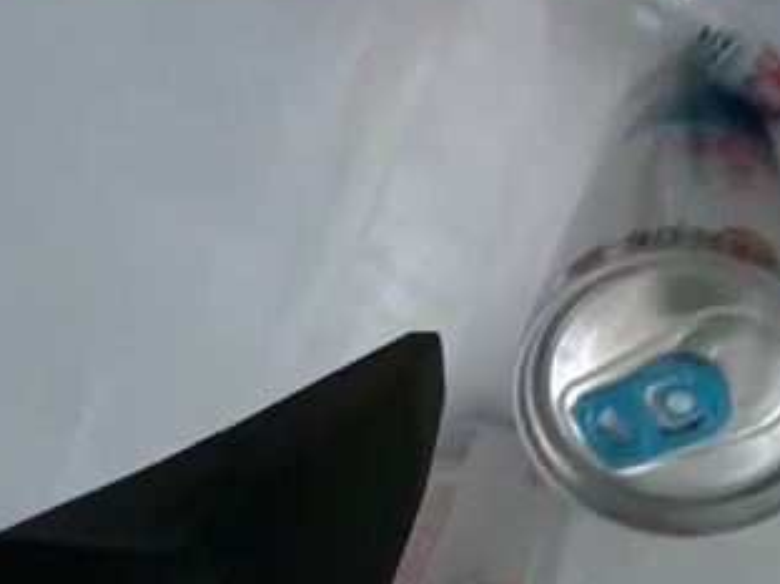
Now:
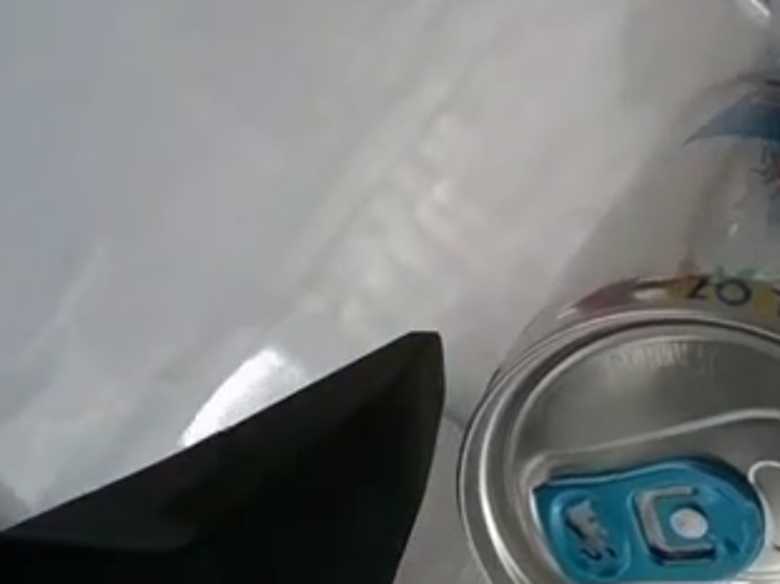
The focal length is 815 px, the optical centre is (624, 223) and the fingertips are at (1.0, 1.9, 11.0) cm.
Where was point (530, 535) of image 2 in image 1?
[576, 445]
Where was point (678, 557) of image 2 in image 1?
[679, 430]
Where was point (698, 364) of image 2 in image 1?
[660, 291]
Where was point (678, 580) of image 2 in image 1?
[683, 445]
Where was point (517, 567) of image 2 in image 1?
[574, 471]
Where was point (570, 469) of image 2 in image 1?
[591, 389]
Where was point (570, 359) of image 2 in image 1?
[572, 310]
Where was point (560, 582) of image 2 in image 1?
[605, 473]
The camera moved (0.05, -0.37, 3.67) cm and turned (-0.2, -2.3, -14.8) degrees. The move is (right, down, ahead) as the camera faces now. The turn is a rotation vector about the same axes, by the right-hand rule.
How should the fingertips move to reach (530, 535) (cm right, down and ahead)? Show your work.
Match in image 1: (576, 445)
Lens distortion: small
With the camera's turn undone = (576, 445) rotated by (0.2, 2.3, 14.8) degrees = (554, 426)
Shift in y = 426 - 535 = -109 px
Pixels from centre = 426 - 223 = 203 px
Depth = (focal length · move down - pixels from centre · move ahead) / shift = (815 · (-0.37) - 203 · 3.67) / (-109) = (-301.55 - 745.01) / (-109) = -1046.56 / (-109) = 9.6 cm
Right of the camera = (x - centre x) · depth / focal length = (530 - 624) · 9.6 / 815 = -1.1 cm
Down from the camera = (y - centre y) · depth / focal length = (535 - 223) · 9.6 / 815 = 3.7 cm
From the fingertips = (right, down, depth) - fingertips = (-1.1, 3.7, 9.6) - (1.0, 1.9, 11.0) = (-2.1, 1.8, -1.4) cm
Between the fingers? maybe
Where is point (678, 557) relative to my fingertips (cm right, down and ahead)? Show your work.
Match in image 1: (679, 430)
Lens distortion: small
With the camera's turn undone = (679, 430) rotated by (0.2, 2.3, 14.8) degrees = (657, 439)
Shift in y = 439 - 557 = -118 px
Pixels from centre = 439 - 223 = 216 px
Depth = (focal length · move down - pixels from centre · move ahead) / shift = (815 · (-0.37) - 216 · 3.67) / (-118) = (-301.55 - 792.72) / (-118) = -1094.27 / (-118) = 9.3 cm
Right of the camera = (x - centre x) · depth / focal length = (678 - 624) · 9.3 / 815 = 0.6 cm
Down from the camera = (y - centre y) · depth / focal length = (557 - 223) · 9.3 / 815 = 3.8 cm
From the fingertips = (right, down, depth) - fingertips = (0.6, 3.8, 9.3) - (1.0, 1.9, 11.0) = (-0.4, 1.9, -1.7) cm
Between the fingers? maybe
